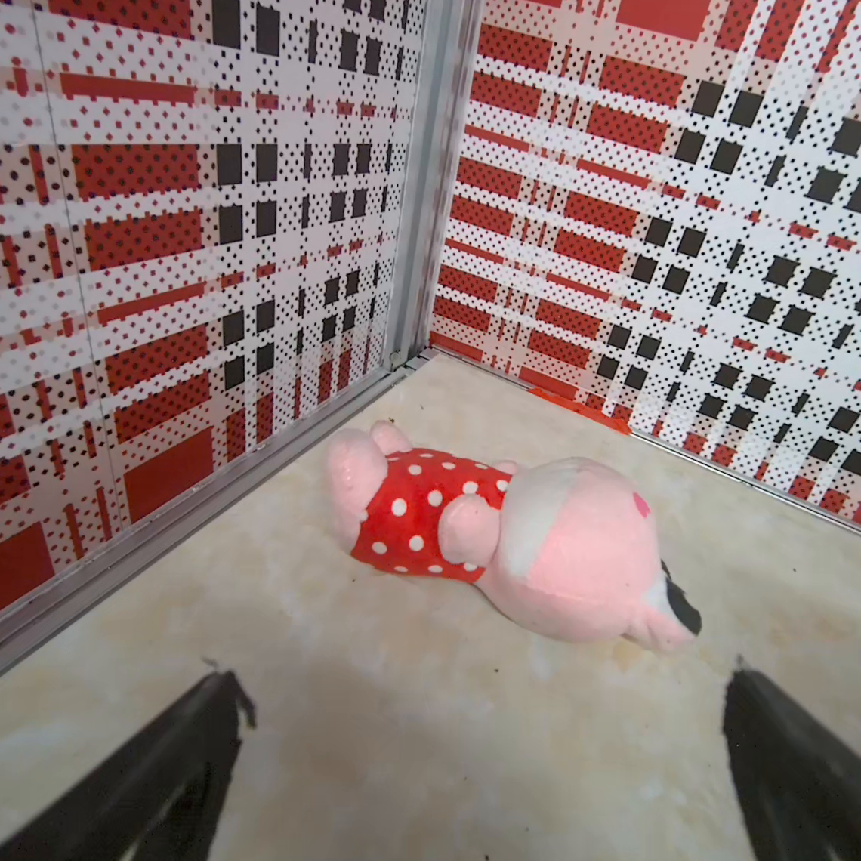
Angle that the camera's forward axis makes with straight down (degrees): 56
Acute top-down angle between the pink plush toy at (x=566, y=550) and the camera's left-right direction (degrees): 26
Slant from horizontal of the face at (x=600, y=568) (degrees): 49
